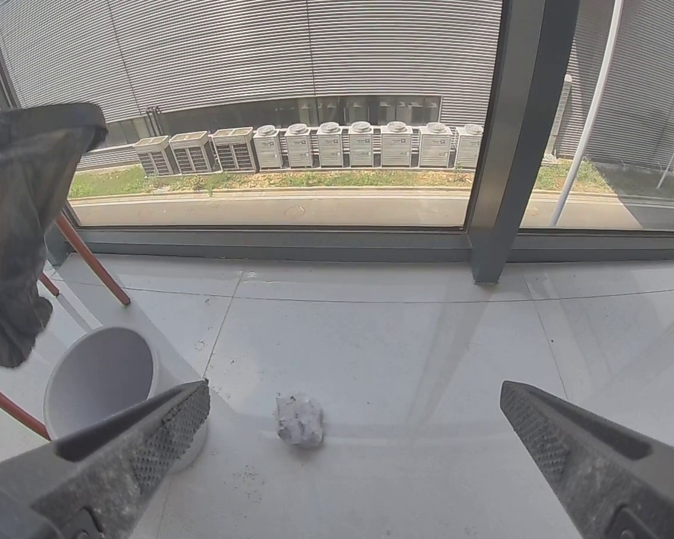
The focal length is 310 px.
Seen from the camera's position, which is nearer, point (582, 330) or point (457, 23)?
point (457, 23)

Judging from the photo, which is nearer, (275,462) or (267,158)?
(275,462)

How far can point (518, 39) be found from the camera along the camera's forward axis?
392mm

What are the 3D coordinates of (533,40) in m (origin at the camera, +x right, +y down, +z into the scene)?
(0.311, -0.357, 0.352)

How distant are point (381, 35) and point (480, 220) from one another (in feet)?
1.595

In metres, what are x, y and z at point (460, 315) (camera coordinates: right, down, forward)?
(0.288, 0.112, 0.696)

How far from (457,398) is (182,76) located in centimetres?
92.2

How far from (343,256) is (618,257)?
863 millimetres

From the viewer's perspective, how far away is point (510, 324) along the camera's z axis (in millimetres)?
660

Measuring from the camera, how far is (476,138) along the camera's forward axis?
0.648m

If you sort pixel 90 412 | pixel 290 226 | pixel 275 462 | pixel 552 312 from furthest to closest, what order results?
1. pixel 290 226
2. pixel 552 312
3. pixel 275 462
4. pixel 90 412

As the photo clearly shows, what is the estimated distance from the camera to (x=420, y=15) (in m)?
0.475

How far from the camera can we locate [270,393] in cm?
60.4

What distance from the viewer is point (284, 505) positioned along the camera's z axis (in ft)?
1.493

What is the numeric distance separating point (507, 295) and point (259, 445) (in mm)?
654

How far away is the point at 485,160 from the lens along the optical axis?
0.636 metres

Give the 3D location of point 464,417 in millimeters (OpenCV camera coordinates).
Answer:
(237, 285, 535)

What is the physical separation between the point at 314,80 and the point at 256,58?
0.138 meters

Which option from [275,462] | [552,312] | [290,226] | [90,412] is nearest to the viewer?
[90,412]

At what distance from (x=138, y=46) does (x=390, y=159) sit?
0.677 metres

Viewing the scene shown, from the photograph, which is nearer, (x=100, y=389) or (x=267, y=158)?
(x=100, y=389)

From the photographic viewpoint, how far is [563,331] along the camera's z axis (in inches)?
24.72

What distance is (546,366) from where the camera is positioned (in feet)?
1.894
